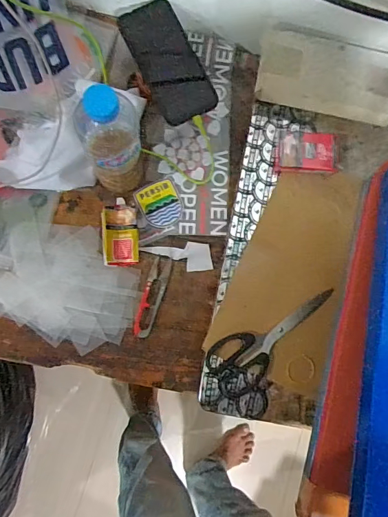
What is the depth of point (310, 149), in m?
0.537
